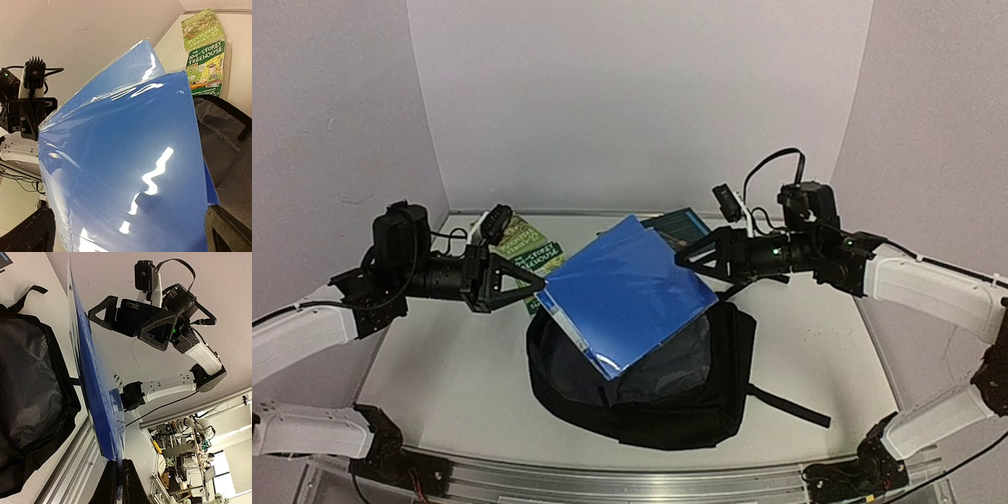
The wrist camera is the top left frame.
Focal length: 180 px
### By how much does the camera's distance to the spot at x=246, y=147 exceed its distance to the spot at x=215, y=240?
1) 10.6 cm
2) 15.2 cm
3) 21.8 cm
2) 15.2 cm

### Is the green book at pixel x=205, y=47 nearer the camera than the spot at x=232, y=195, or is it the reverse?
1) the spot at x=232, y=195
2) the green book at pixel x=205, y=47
1) the spot at x=232, y=195

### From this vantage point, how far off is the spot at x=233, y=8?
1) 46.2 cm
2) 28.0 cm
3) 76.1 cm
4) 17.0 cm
1) 46.2 cm

